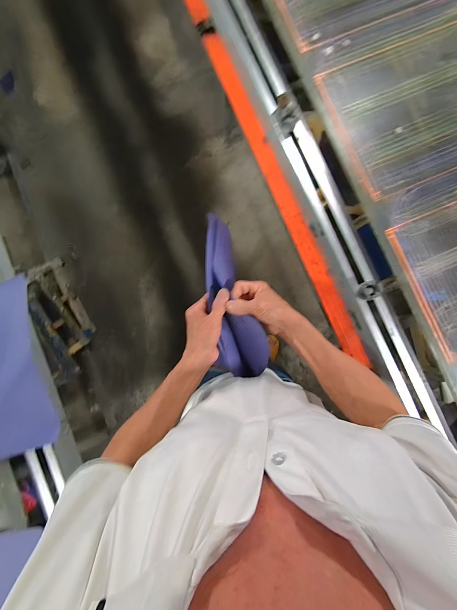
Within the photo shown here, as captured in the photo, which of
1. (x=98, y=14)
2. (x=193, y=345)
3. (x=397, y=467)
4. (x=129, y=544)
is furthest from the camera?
(x=98, y=14)

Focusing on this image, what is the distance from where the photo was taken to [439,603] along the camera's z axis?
120mm

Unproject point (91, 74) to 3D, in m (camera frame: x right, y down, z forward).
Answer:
(-0.683, -1.151, 1.232)

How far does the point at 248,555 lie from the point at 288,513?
0.04m

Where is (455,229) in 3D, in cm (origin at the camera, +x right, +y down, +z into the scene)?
(47.9, -15.9, 52.1)

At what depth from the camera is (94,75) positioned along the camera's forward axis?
123.3cm

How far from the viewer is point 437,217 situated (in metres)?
0.52

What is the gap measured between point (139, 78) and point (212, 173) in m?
0.60

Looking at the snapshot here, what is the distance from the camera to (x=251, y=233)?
130.7 cm

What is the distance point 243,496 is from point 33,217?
1380 millimetres

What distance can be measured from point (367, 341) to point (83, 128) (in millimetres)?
1542

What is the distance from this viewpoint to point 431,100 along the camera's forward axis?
1.779 feet

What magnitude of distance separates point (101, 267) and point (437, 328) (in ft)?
4.23

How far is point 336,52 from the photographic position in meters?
0.55

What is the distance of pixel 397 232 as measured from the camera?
20.62 inches

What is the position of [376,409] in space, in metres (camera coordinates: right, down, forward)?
(0.207, 0.146, 0.346)

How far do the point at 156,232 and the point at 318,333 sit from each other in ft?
3.63

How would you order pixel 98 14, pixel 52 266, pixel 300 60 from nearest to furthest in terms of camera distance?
pixel 300 60 < pixel 52 266 < pixel 98 14

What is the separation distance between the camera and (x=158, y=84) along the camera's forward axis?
50.45 inches

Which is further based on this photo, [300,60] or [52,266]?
[52,266]

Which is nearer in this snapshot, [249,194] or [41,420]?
[41,420]

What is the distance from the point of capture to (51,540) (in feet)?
0.74

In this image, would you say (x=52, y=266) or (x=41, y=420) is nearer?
(x=41, y=420)
